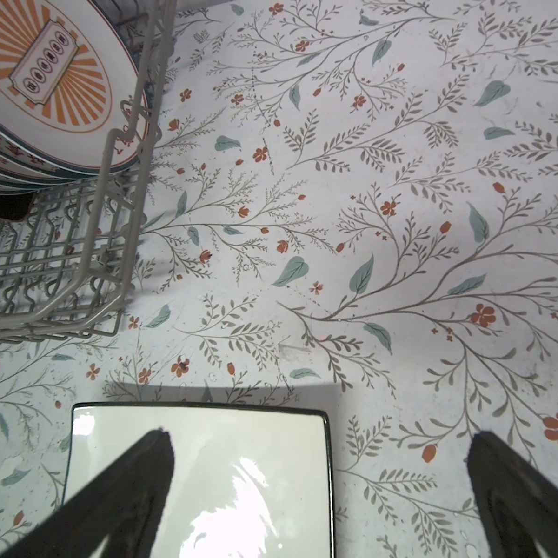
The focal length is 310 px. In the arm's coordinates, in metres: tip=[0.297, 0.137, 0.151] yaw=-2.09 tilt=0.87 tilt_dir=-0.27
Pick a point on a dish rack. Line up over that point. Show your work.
Dish rack: at (32, 282)
Going straight down, the gripper lands at: (374, 420)
Offset right in the image: about -0.361 m
Offset up in the image: about 0.128 m
Image right, in the arm's axes = (cos(yaw), sin(yaw)) = (cos(-2.09), sin(-2.09)) = (-0.496, -0.868)
Image up, in the arm's axes = (-sin(yaw), cos(yaw)) = (0.868, -0.496)
Move = offset right * image right + offset up * image up = -0.361 * (-0.496, -0.868) + 0.128 * (0.868, -0.496) = (0.290, 0.250) m
Goal = tip + move = (0.297, 0.137) + (0.290, 0.250) = (0.587, 0.387) m
Distance to move = sqrt(0.290^2 + 0.250^2) = 0.383 m
Lined up already (within 0.02 m)? 0.383 >= 0.02, so no
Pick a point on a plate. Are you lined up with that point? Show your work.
Plate: at (35, 61)
Going straight down, the gripper lands at: (374, 420)
Offset right in the image: about -0.259 m
Offset up in the image: about 0.272 m
Image right, in the arm's axes = (cos(yaw), sin(yaw)) = (cos(-2.09), sin(-2.09)) = (-0.496, -0.868)
Image up, in the arm's axes = (-sin(yaw), cos(yaw)) = (0.868, -0.496)
Move = offset right * image right + offset up * image up = -0.259 * (-0.496, -0.868) + 0.272 * (0.868, -0.496) = (0.365, 0.090) m
Goal = tip + move = (0.297, 0.137) + (0.365, 0.090) = (0.662, 0.227) m
Distance to move = sqrt(0.365^2 + 0.090^2) = 0.376 m
Lined up (within 0.02 m)? 0.376 >= 0.02, so no
